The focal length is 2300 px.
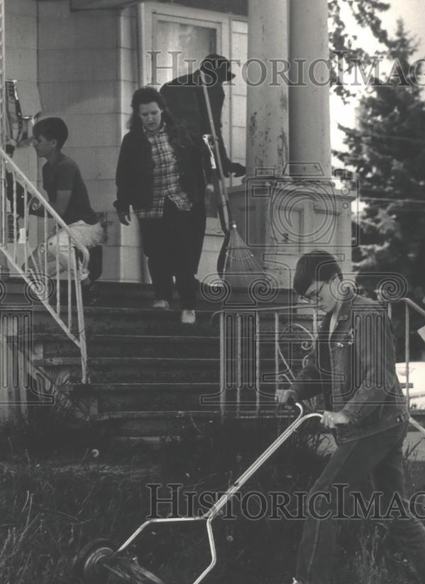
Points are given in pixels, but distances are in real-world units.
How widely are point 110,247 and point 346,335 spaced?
10.3 m

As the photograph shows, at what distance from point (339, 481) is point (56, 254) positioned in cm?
534

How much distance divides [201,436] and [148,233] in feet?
15.7

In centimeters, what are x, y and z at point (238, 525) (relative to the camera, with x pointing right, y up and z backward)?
(12, -107, -1051)

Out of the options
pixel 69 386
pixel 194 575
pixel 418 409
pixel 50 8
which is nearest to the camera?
pixel 194 575

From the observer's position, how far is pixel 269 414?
12993 millimetres

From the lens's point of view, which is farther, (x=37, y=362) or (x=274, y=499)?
(x=37, y=362)

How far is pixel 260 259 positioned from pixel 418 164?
108ft

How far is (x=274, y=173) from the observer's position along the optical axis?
54.1 ft

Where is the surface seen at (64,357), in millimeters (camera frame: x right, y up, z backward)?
(-884, -391, -13787)

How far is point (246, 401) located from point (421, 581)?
4.17 m

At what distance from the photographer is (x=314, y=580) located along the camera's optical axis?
9618 millimetres

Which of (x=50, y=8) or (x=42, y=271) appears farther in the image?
(x=50, y=8)

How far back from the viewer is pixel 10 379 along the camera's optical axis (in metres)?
14.7

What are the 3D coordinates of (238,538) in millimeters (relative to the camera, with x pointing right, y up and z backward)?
(120, -1121, -10477)

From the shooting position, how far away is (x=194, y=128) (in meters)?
20.2

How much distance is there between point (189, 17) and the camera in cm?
2047

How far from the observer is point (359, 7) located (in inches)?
744

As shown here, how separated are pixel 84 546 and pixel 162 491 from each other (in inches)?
41.9

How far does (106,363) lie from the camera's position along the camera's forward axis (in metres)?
13.9

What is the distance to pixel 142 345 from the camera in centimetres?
1479

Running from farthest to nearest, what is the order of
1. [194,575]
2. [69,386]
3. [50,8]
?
[50,8], [69,386], [194,575]
